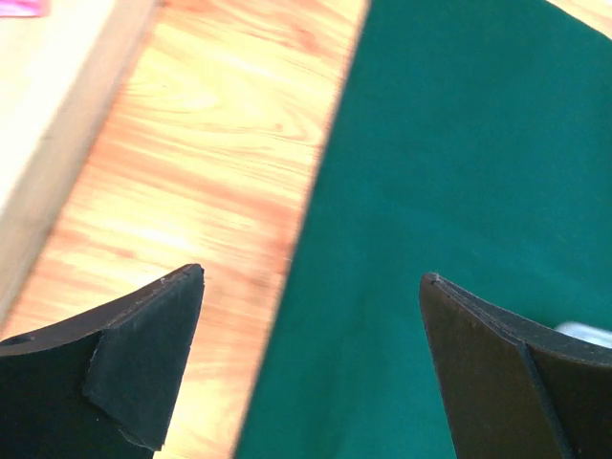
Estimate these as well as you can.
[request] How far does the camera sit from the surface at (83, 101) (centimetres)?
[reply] 21.7 centimetres
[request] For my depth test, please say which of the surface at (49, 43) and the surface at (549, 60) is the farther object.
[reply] the surface at (549, 60)
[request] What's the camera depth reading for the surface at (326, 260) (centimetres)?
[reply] 27.1 centimetres
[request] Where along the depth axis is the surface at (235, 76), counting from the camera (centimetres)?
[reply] 28.4 centimetres
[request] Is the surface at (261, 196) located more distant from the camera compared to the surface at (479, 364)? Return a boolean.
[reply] true
